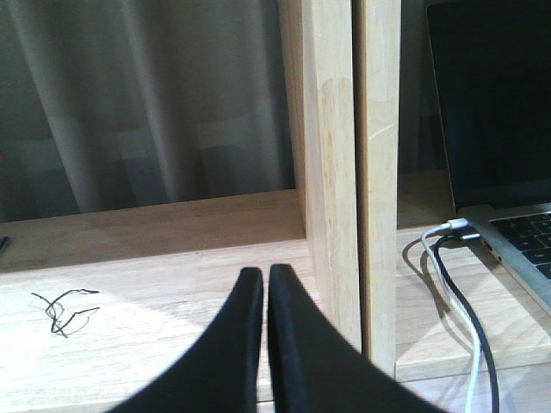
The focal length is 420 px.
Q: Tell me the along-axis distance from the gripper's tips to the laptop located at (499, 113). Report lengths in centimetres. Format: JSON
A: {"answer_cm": 34.2}
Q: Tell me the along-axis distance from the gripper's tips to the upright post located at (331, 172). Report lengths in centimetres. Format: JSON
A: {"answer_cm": 11.5}
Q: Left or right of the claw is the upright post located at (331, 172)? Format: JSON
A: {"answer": "right"}
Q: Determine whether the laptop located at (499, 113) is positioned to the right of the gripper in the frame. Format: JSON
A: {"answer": true}
